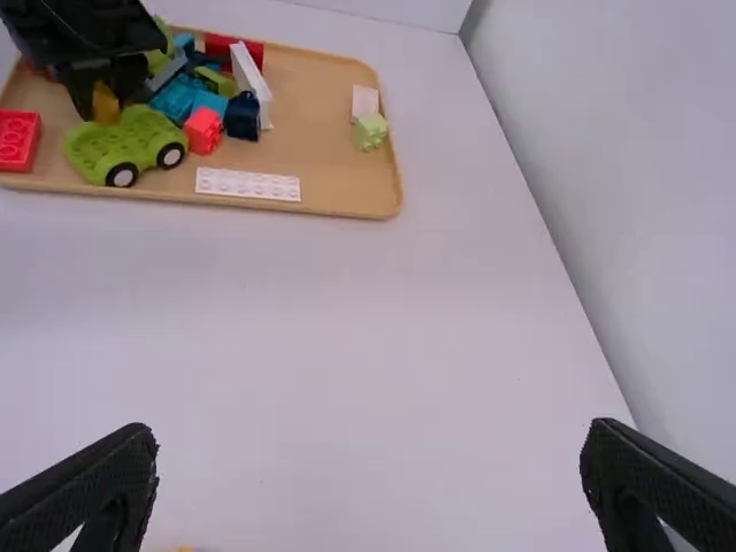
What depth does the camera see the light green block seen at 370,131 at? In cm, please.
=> 49.3 cm
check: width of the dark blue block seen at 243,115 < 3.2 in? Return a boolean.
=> true
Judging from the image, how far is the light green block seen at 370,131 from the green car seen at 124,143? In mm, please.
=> 242 mm
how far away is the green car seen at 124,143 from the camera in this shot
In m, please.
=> 0.394 m
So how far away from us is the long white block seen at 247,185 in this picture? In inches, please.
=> 16.7 in
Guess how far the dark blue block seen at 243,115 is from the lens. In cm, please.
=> 44.5 cm
